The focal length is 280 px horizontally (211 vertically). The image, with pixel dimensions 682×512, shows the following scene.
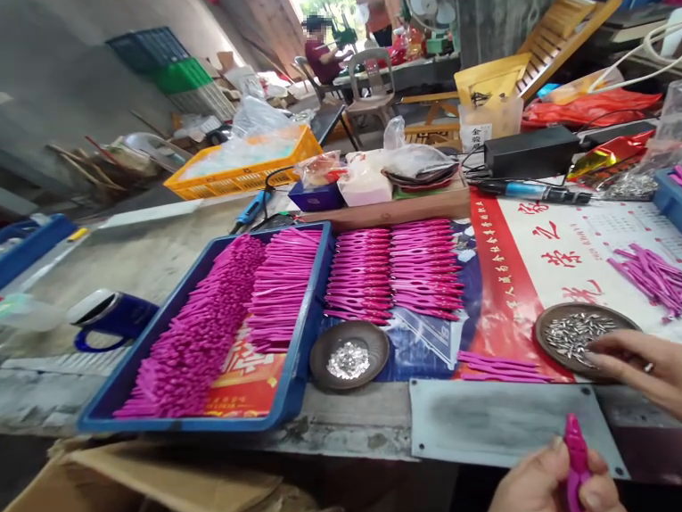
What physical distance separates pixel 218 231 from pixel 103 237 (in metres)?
0.543

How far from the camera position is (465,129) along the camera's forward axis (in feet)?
2.259

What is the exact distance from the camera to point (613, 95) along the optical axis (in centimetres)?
53.9

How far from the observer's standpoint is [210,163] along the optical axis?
1.085 meters

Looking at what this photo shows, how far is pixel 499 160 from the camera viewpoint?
0.528m

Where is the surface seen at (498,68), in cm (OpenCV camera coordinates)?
(38.3, -60.6, 59.1)

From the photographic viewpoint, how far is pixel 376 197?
51.1cm

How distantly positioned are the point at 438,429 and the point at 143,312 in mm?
573

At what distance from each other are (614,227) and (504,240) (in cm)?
17.9

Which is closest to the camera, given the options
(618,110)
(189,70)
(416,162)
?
(416,162)

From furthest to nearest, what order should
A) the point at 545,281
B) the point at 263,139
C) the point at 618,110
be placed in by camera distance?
the point at 263,139 > the point at 618,110 > the point at 545,281

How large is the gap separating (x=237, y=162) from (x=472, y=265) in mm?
967

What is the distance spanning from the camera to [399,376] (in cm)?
37.8

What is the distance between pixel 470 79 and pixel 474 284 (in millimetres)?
660

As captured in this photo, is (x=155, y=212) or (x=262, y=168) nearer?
(x=262, y=168)

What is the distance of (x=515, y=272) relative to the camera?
1.361ft

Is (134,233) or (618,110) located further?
(134,233)

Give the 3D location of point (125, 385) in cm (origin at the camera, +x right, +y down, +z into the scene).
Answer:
(-31.2, 25.4, 50.1)

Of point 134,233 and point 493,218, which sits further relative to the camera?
point 134,233

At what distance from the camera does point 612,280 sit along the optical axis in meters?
0.347

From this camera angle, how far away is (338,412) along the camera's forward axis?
1.258 ft

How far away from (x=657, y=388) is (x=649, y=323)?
6.79 inches

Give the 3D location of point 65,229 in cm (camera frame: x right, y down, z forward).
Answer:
(-104.0, -14.6, 128.2)
